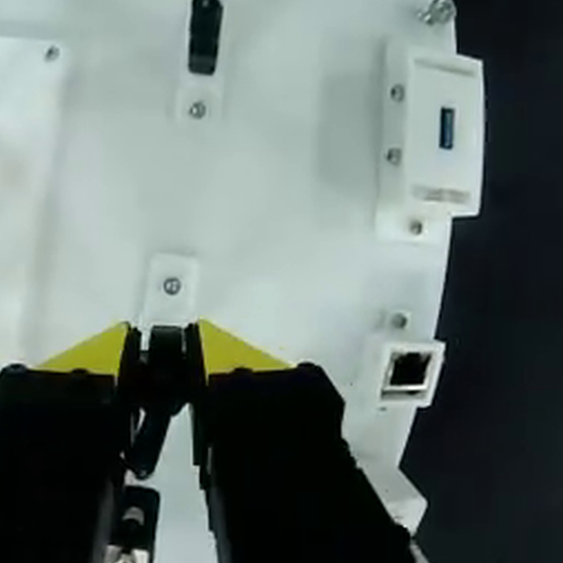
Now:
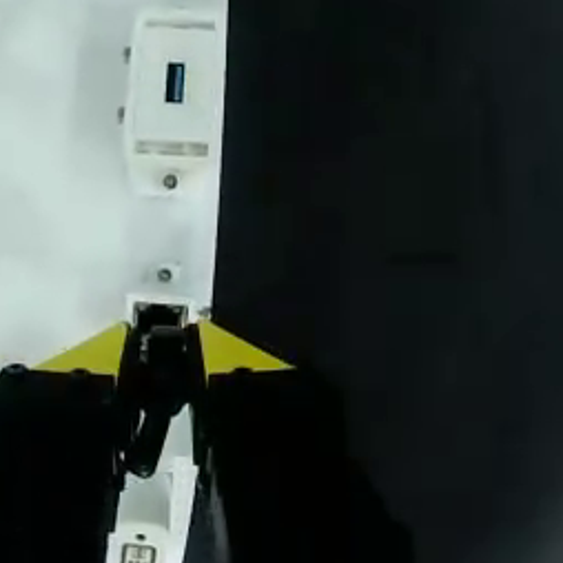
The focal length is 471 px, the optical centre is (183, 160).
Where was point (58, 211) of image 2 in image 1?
[299, 253]
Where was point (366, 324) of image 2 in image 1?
[534, 357]
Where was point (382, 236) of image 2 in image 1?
[553, 277]
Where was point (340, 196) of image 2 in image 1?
[528, 241]
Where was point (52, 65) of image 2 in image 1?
[293, 91]
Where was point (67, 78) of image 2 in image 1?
[311, 108]
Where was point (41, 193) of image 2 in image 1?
[280, 233]
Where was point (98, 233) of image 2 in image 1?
[340, 277]
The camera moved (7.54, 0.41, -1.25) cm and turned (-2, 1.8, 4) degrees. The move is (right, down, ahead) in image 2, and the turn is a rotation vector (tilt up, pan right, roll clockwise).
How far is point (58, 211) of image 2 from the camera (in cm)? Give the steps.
Same point in image 1: (299, 253)
Lens distortion: small
With the camera's turn undone = (299, 253) rotated by (2, -1.8, -4) degrees = (288, 228)
Shift in x = 288 - 58 = 230 px
Pixels from centre = 288 - 183 = 105 px
Depth = (focal length * move right - pixels from centre * move ahead) / shift = (471 * 7.54 - 105 * (-1.25)) / 230 = (3551.34 - (-131.25)) / 230 = 3682.59 / 230 = 16.0 cm
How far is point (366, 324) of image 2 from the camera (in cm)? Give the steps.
Same point in image 1: (534, 357)
Lens distortion: too large to triangulate
Estimated depth ~ 15.8 cm
